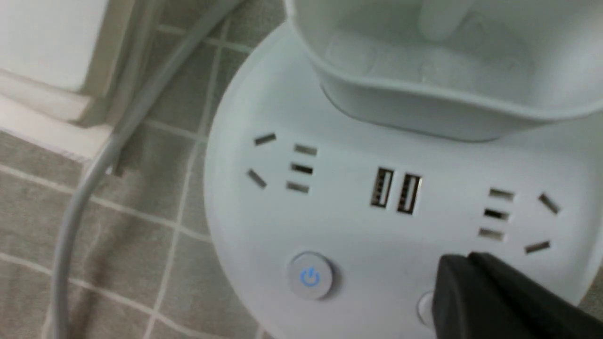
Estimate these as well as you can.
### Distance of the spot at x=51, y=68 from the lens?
~0.139 meters

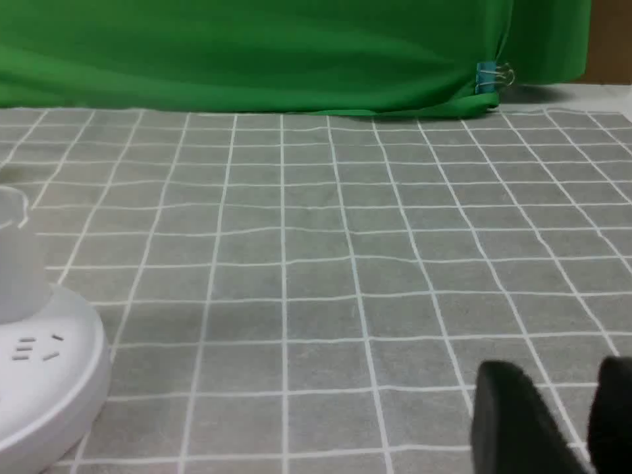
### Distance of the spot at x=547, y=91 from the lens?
~0.695 meters

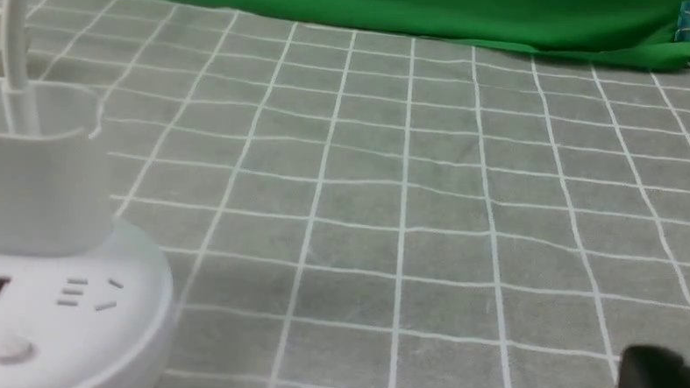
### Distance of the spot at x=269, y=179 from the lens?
~0.443 meters

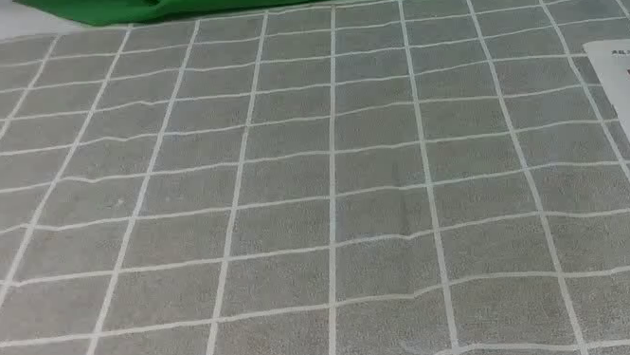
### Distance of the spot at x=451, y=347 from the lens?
~0.325 meters

